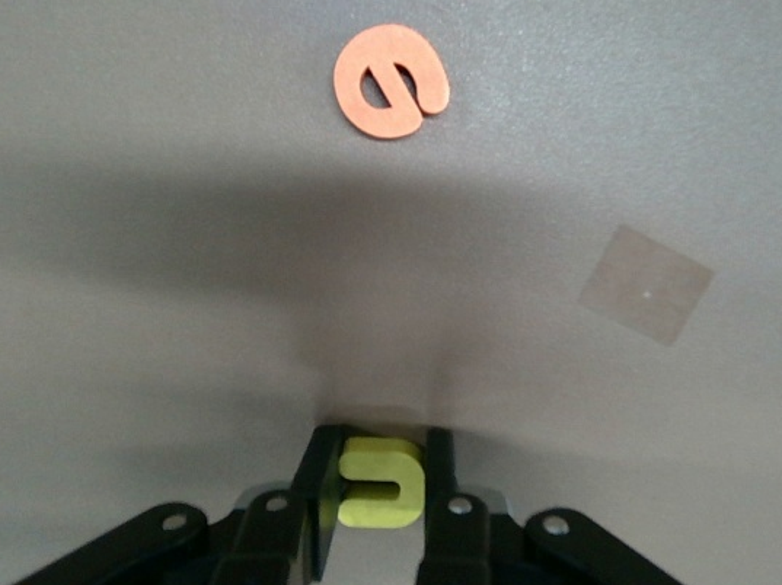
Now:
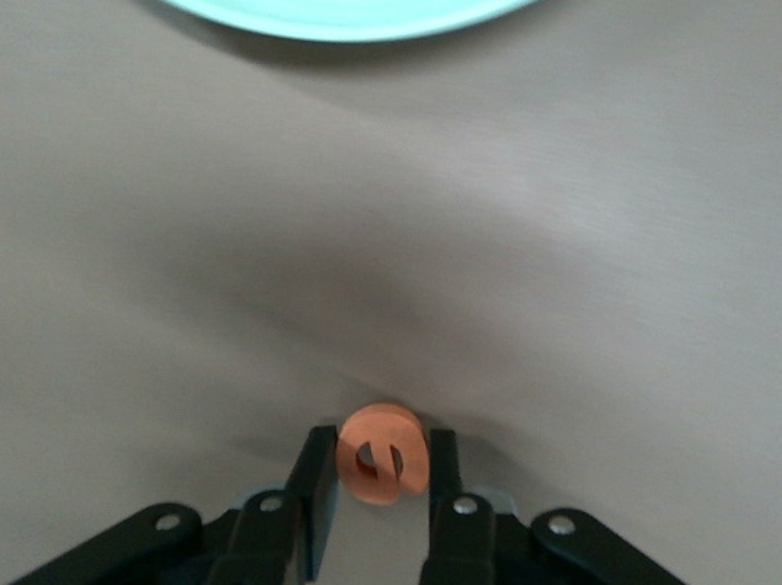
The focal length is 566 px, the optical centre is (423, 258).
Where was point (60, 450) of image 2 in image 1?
[138, 165]
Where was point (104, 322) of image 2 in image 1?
out of view
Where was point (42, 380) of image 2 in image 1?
[90, 82]
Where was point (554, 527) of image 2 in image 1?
on the gripper
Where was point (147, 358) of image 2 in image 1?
[211, 14]
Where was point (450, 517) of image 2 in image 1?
on the gripper
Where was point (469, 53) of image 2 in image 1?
out of view
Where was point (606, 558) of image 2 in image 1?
on the gripper
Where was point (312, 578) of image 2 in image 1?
on the gripper
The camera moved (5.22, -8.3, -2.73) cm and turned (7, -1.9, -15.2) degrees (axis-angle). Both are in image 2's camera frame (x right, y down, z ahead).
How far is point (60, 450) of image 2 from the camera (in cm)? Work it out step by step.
Same point in image 1: (138, 165)
Lens distortion: small
With the camera's turn undone = (138, 165) rotated by (-7, 1.9, 15.2) degrees = (190, 169)
Disparity in y = 169 - 450 = -281 px
Pixels from centre = 169 - 258 = -89 px
Depth = (focal length × move down - pixels from centre × move ahead) / disparity = (566 × (-8.3) - (-89) × (-2.73)) / (-281) = (-4697.8 - 242.97) / (-281) = -4940.77 / (-281) = 17.6 cm
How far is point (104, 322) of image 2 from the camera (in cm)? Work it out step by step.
Same point in image 1: out of view, so can't triangulate
Estimated depth ≈ 17.0 cm
